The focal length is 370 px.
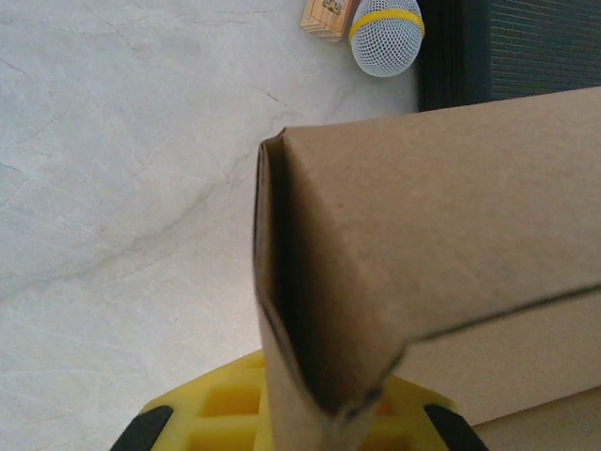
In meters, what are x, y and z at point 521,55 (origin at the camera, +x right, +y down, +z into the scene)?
(0.164, -0.124, 0.264)

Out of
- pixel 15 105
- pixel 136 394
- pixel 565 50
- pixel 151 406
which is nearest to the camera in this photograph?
pixel 151 406

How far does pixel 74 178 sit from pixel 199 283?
0.10m

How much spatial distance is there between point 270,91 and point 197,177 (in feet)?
0.26

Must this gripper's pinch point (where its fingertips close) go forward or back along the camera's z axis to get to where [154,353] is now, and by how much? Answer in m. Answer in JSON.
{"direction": "forward", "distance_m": 0.147}

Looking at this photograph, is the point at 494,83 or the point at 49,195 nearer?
the point at 49,195

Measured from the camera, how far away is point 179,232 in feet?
0.79

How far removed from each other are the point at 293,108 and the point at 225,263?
12.1 centimetres

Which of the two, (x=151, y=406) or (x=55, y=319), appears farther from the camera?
(x=55, y=319)

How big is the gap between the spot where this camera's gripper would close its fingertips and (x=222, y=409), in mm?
27

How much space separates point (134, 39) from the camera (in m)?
0.22

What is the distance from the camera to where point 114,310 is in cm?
22.9

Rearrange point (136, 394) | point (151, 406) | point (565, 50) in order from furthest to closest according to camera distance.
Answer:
point (565, 50)
point (136, 394)
point (151, 406)

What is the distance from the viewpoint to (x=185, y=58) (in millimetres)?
236

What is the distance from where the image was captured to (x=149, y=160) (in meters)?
0.23

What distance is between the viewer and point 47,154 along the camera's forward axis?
0.687 feet

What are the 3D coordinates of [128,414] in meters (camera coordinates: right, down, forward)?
(-0.108, 0.122, 0.236)

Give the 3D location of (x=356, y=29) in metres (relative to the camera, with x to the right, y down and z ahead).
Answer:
(0.043, -0.137, 0.255)

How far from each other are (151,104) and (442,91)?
0.21 m

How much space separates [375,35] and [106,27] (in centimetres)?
16.9

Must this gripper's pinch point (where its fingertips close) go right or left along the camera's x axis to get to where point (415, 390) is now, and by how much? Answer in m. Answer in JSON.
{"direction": "right", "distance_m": 0.021}

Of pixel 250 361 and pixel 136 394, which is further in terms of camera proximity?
pixel 136 394

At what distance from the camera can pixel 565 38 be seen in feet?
0.93

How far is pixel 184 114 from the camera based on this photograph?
23.8cm

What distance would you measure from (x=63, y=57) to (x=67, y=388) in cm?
19.5

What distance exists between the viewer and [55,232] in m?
0.21

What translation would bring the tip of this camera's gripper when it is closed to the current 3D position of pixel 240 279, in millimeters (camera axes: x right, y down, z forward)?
(-39, 2, 168)
